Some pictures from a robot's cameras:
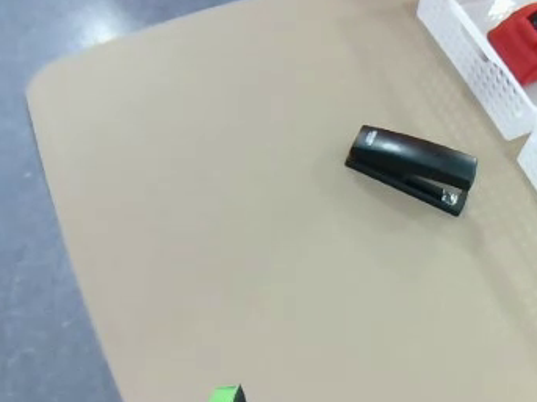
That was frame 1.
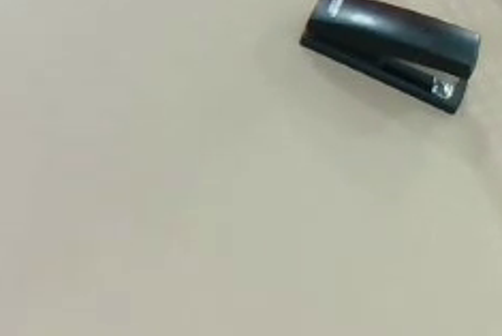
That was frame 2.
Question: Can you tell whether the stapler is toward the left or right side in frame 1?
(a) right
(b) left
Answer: a

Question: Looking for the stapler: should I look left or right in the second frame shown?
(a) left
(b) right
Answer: b

